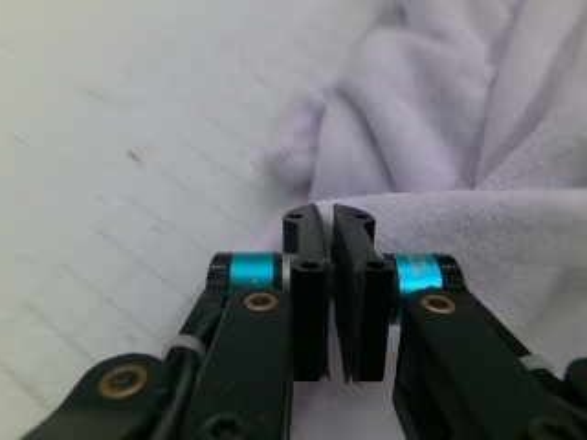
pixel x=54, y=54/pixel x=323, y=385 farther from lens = pixel x=54, y=54
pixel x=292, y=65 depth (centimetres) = 23.0
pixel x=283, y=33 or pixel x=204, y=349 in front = pixel x=204, y=349
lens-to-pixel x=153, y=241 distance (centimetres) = 17.3
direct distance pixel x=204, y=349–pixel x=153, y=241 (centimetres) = 11.6
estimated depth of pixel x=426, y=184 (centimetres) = 17.0
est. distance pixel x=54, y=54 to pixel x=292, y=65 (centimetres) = 13.6
